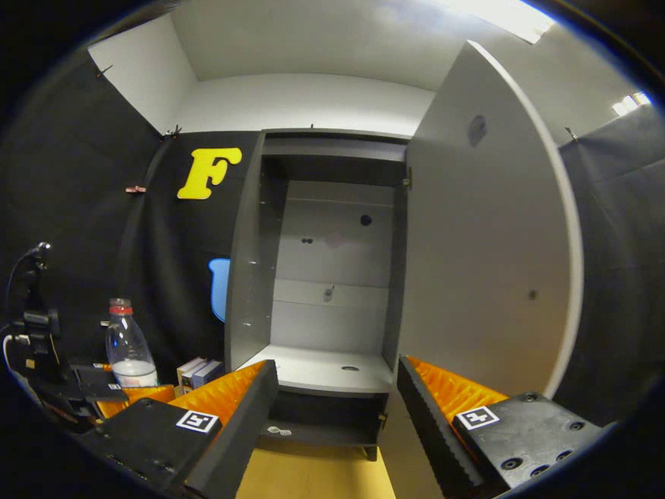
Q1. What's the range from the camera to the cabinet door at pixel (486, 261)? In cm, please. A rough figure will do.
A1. 20cm

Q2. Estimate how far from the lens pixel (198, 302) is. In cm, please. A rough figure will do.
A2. 83cm

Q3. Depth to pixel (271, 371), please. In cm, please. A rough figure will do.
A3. 14cm

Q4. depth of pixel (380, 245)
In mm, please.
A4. 724mm

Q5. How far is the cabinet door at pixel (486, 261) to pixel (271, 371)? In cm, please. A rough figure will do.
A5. 21cm

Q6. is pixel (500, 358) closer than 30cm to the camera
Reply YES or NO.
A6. YES

